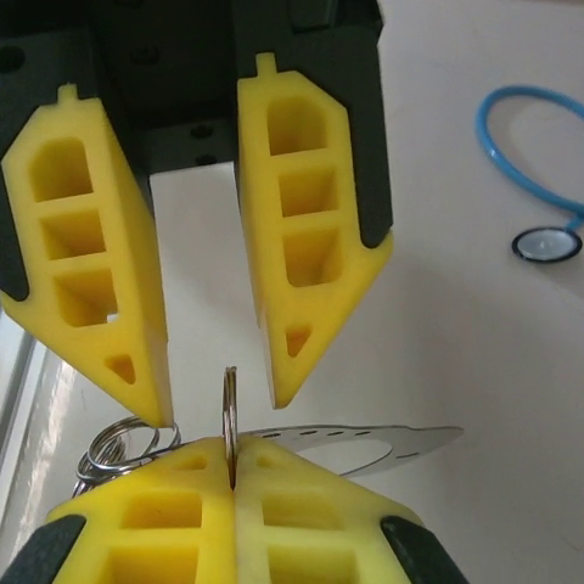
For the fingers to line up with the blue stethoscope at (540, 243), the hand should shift 24 centimetres right.
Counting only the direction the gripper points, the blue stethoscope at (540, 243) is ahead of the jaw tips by 28 centimetres.
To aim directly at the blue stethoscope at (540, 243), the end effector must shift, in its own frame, down.
